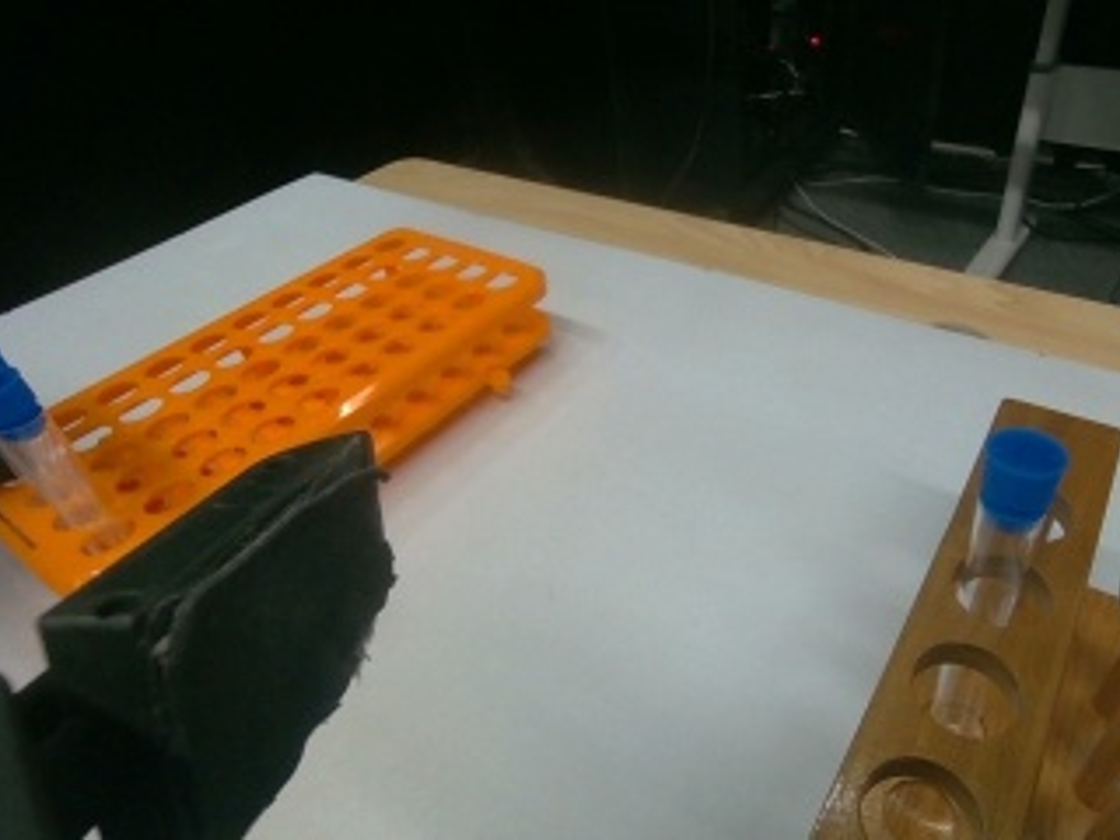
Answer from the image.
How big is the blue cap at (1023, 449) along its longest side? 2.2 cm
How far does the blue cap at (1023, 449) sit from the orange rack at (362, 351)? 29.1 cm
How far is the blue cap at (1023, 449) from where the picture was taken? 16.1 cm
